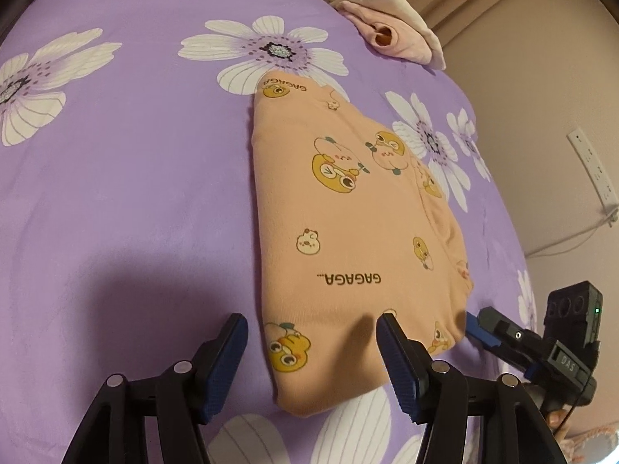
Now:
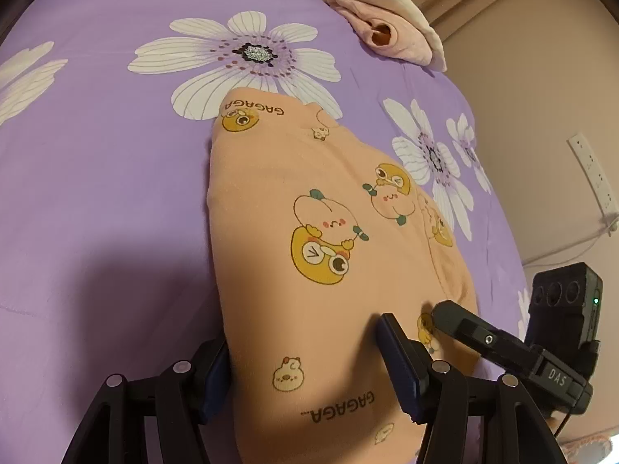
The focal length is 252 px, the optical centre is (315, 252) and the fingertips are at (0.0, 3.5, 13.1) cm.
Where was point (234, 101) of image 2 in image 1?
[271, 79]
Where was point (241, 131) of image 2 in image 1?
[277, 97]
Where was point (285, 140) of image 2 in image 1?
[307, 106]
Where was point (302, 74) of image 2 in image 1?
[316, 68]
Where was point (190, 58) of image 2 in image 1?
[226, 51]
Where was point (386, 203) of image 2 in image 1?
[383, 158]
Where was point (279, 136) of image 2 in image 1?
[303, 104]
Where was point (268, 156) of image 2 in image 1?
[297, 114]
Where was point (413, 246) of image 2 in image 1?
[406, 191]
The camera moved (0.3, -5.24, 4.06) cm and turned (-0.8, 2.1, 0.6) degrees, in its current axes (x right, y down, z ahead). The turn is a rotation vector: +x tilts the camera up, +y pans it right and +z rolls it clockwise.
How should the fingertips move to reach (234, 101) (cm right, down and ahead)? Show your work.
In image 1: (271, 79)
Lens distortion: too large to triangulate
Depth: about 11.8 cm
Right of the camera: about -4.5 cm
Down from the camera: about -8.5 cm
Offset = (right, down, depth) - fingertips = (-4.5, -8.5, 11.8) - (0.0, 3.5, 13.1) = (-4.5, -12.0, -1.3) cm
Would the fingertips close on that exact spot? no
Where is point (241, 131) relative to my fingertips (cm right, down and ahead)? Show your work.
In image 1: (277, 97)
Lens distortion: too large to triangulate
Depth: about 11.4 cm
Right of the camera: about -3.8 cm
Down from the camera: about -6.2 cm
Offset = (right, down, depth) - fingertips = (-3.8, -6.2, 11.4) - (0.0, 3.5, 13.1) = (-3.8, -9.7, -1.7) cm
Would the fingertips close on that exact spot? no
